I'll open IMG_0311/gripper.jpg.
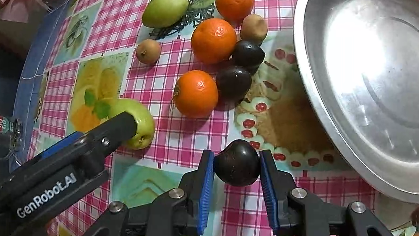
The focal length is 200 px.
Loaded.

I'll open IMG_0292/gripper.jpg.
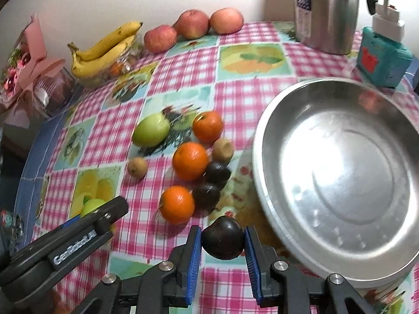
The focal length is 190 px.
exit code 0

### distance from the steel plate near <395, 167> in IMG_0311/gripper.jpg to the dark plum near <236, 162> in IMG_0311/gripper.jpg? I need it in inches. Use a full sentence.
Measured in 3D, the distance from the steel plate near <395, 167> in IMG_0311/gripper.jpg to the dark plum near <236, 162> in IMG_0311/gripper.jpg is 5.1 inches.

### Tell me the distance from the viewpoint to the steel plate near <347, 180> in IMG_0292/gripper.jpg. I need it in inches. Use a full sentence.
From where the picture was taken, the steel plate near <347, 180> in IMG_0292/gripper.jpg is about 6.6 inches away.

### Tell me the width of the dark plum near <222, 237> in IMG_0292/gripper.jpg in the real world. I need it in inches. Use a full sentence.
For the dark plum near <222, 237> in IMG_0292/gripper.jpg, the width is 1.0 inches.

